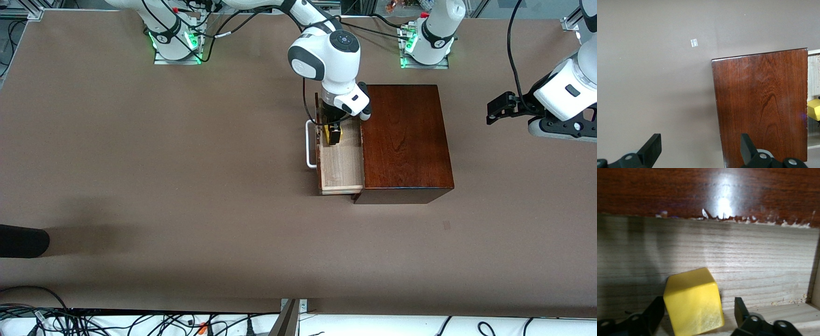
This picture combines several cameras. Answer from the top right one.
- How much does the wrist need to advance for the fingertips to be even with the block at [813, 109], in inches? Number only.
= 10
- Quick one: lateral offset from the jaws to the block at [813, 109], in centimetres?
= 35 right
